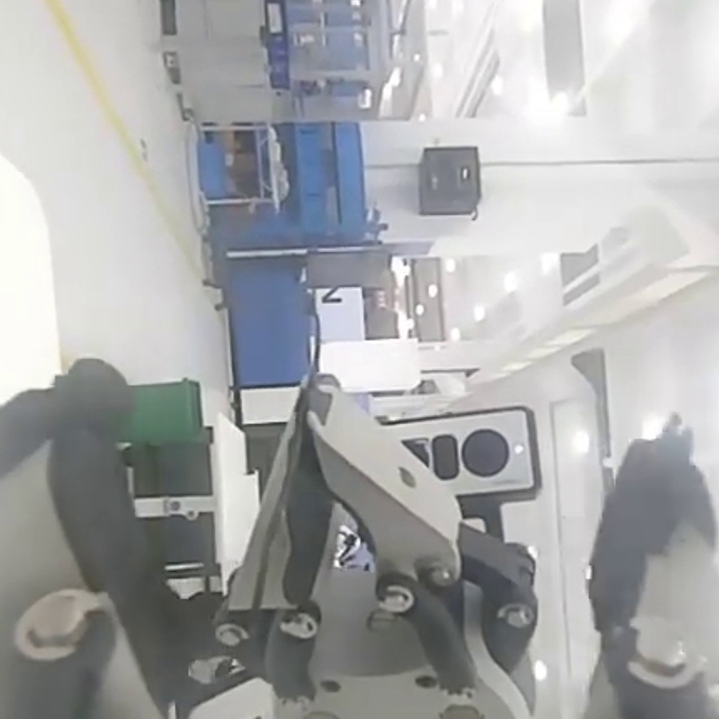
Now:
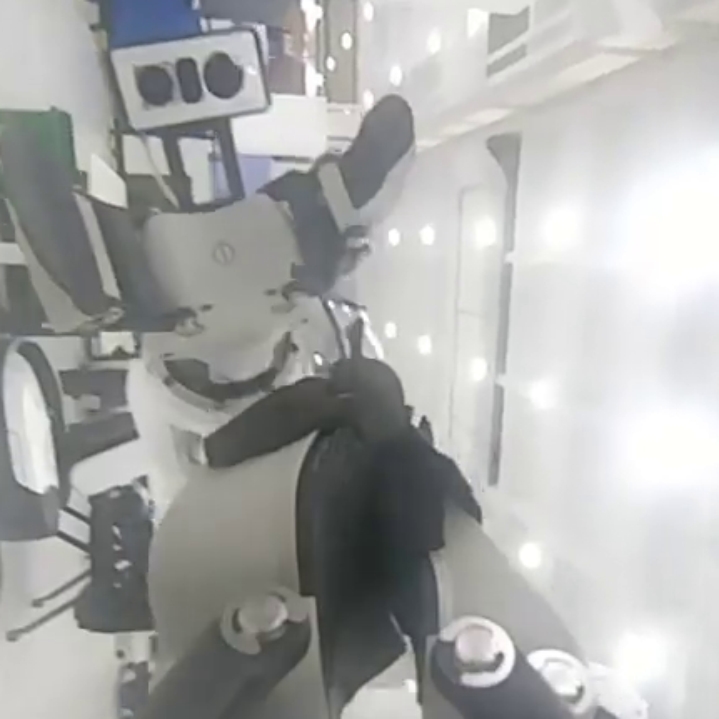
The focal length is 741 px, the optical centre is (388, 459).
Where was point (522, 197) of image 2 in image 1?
[614, 405]
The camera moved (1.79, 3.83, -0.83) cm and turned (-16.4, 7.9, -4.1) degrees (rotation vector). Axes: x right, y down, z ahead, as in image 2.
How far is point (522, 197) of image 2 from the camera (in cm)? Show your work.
Match in image 1: (614, 405)
Lens distortion: small
Corrected for the turn = (614, 405) rotated by (16.4, -7.9, 4.1) degrees = (527, 200)
Shift in x = 527 - 522 = 5 px, too small to triangulate
Estimated depth ≈ 596.1 cm
